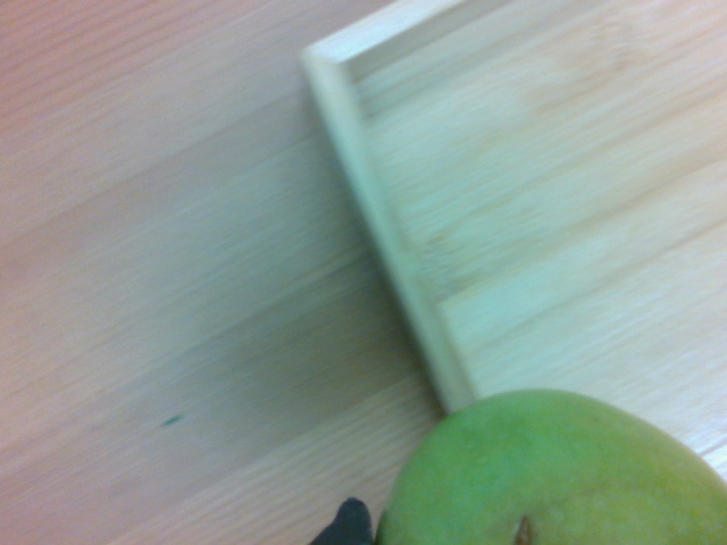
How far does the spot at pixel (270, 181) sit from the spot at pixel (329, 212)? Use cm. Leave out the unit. 2
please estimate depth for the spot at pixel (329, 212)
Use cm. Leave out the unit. 20
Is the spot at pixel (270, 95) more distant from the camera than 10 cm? Yes
